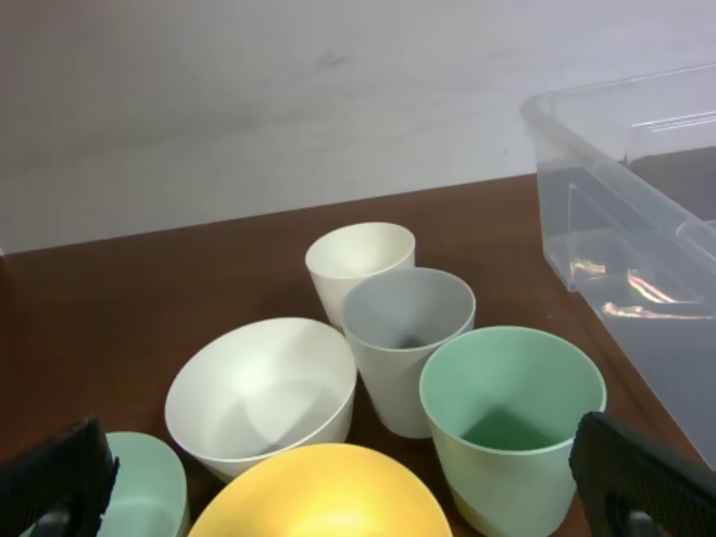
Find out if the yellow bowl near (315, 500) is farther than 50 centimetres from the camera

No.

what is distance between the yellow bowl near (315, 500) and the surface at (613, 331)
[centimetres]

22.4

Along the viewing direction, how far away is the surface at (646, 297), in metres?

0.266

